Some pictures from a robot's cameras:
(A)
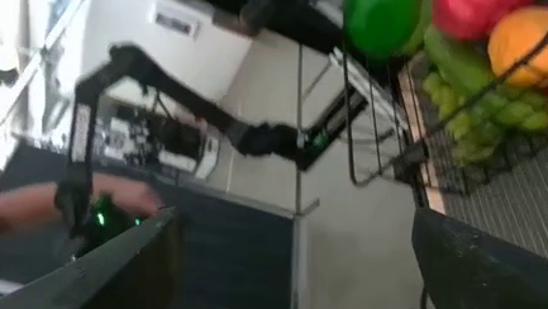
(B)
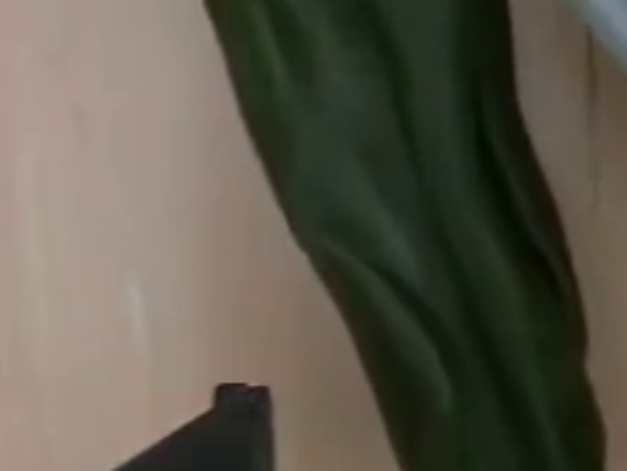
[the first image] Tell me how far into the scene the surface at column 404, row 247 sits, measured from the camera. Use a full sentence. The camera's distance to the surface at column 404, row 247 comes out to 1.73 m.
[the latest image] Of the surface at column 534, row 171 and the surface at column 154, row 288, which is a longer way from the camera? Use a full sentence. Between the surface at column 534, row 171 and the surface at column 154, row 288, the more distant from the lens is the surface at column 154, row 288.
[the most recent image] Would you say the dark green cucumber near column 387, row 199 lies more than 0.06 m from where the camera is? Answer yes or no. yes
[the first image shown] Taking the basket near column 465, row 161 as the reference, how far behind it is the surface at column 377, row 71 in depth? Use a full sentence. The camera's distance to the surface at column 377, row 71 is greater than its distance to the basket near column 465, row 161 by 0.17 m.
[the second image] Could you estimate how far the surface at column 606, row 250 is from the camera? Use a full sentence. The z-distance from the camera to the surface at column 606, row 250 is 0.13 m.
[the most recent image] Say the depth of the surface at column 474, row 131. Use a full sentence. Looking through the camera, the surface at column 474, row 131 is about 0.11 m away.
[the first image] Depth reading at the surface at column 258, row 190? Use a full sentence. Looking through the camera, the surface at column 258, row 190 is about 3.66 m away.
